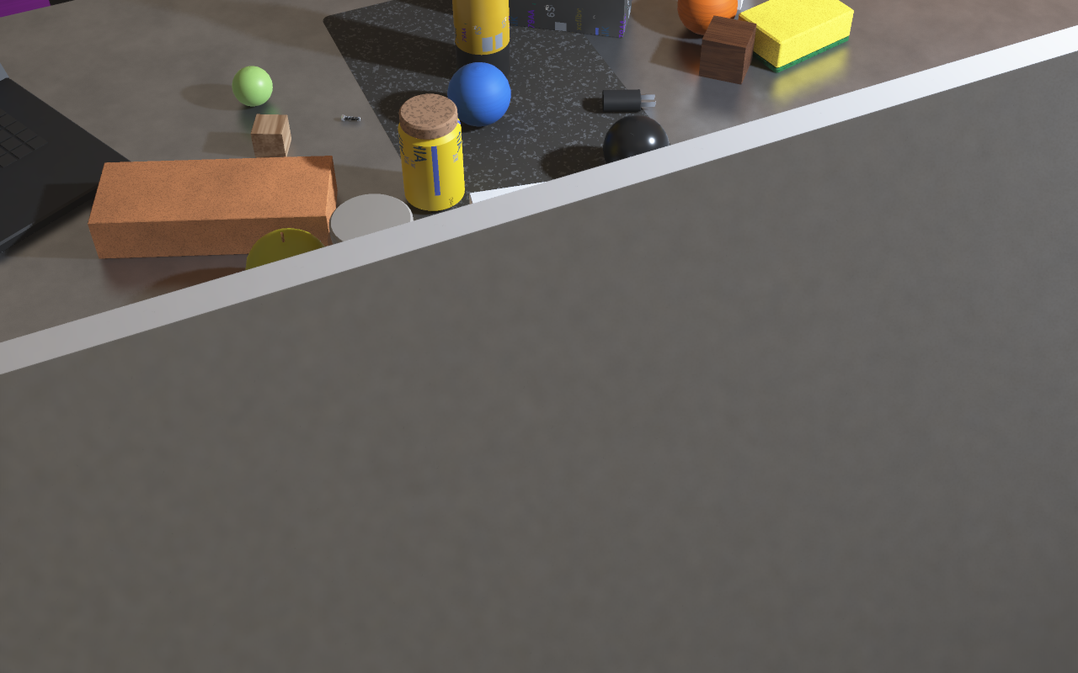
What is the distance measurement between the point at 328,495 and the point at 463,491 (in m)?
0.09

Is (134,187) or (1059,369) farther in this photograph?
(134,187)

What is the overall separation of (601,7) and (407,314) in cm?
93.4

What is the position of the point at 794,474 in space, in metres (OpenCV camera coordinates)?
(0.180, 0.097, 0.970)

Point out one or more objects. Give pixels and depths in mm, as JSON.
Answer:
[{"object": "sponge", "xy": [797, 29], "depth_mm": 1510}, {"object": "block", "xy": [270, 135], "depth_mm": 1407}]

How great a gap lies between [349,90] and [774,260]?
2.708ft

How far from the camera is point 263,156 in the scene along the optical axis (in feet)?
4.68

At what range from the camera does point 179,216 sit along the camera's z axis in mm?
1298

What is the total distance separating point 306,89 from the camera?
4.955 ft

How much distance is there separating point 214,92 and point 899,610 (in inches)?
35.22

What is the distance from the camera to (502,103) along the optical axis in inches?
56.23

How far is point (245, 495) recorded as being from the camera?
0.74m

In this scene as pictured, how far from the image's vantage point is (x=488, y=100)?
1.42 m

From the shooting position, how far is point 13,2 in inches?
97.86

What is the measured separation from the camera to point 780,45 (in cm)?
149.6

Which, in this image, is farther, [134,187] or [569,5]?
[569,5]

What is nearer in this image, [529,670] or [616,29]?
[529,670]

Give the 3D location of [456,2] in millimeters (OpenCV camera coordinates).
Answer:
(-87, -353, 1451)
